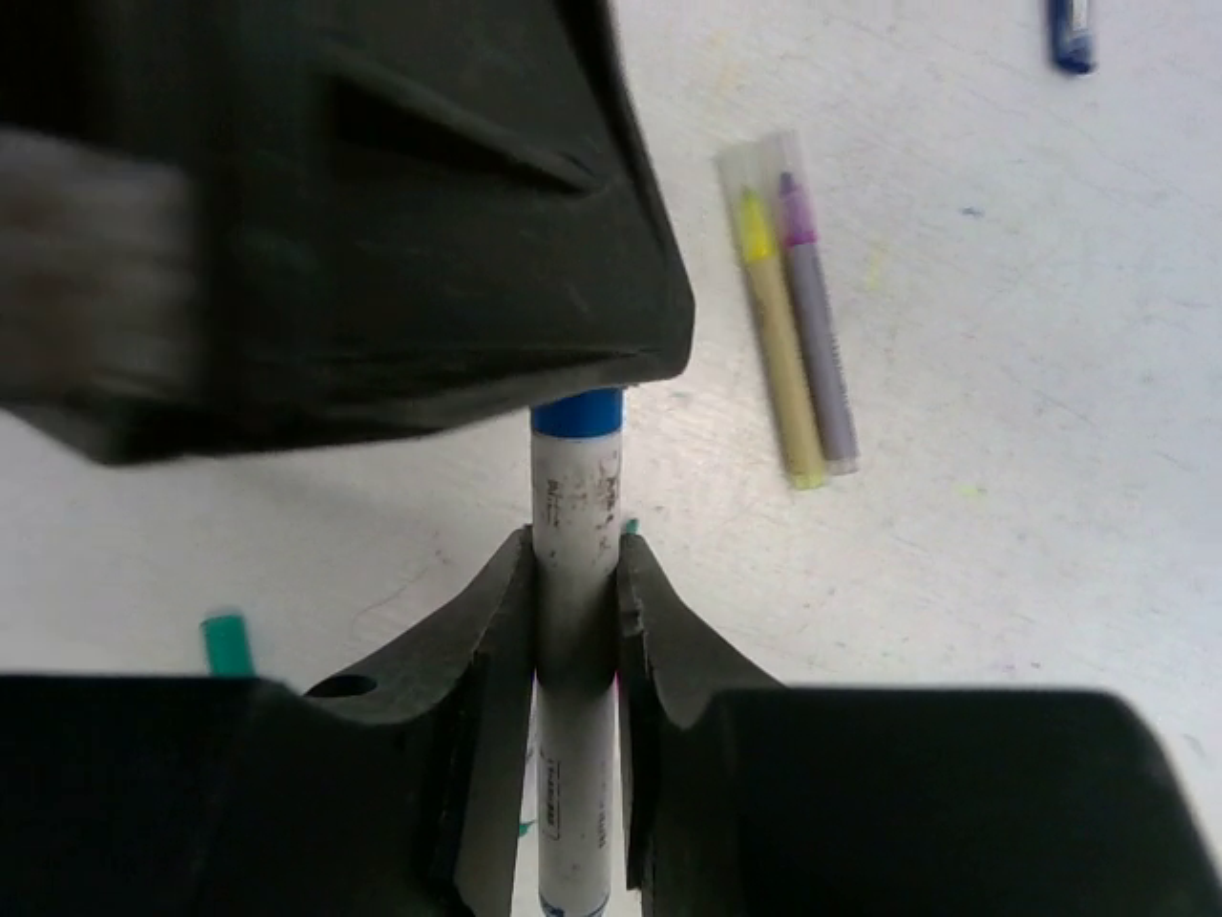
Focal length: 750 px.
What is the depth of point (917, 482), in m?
0.274
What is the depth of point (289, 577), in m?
0.241
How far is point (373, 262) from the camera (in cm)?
6.1
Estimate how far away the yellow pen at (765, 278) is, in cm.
25.9
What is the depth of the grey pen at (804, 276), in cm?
25.7
